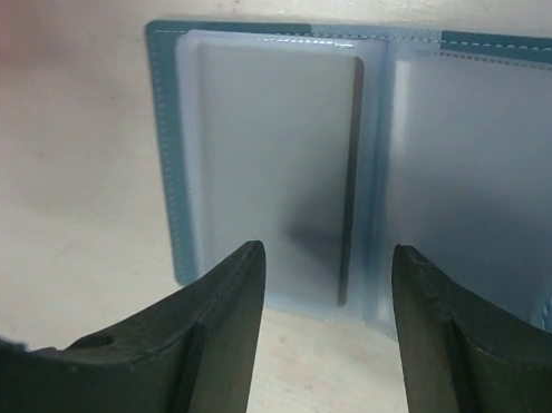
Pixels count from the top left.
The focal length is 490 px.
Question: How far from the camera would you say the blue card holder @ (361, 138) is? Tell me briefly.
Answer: The blue card holder @ (361, 138) sits about 6 in away.

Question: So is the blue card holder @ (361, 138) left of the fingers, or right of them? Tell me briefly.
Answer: Right, no doubt.

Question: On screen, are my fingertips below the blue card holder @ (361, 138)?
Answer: Yes.

